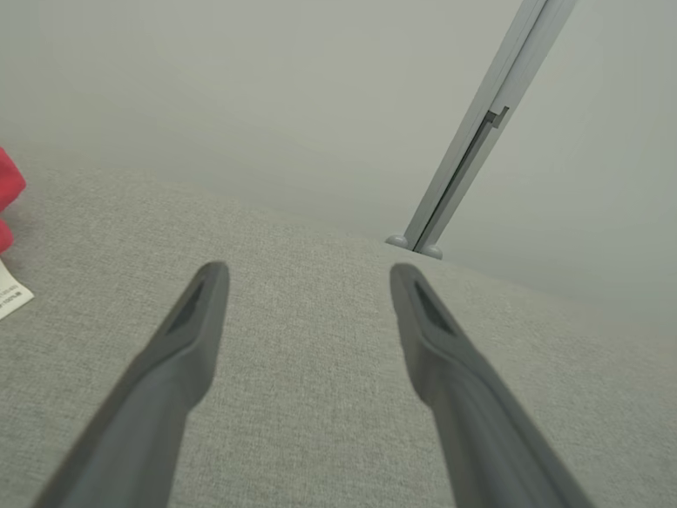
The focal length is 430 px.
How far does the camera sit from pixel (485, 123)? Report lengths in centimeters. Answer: Roughly 68.4 centimeters from the viewpoint.
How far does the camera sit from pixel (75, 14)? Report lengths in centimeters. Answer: Roughly 58.8 centimeters from the viewpoint.
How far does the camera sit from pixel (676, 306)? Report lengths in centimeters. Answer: Roughly 84.7 centimeters from the viewpoint.
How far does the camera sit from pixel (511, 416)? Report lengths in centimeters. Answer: Roughly 6.8 centimeters from the viewpoint.
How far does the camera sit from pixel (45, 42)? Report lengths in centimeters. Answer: Roughly 60.8 centimeters from the viewpoint.
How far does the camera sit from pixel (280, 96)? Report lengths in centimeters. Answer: Roughly 64.9 centimeters from the viewpoint.
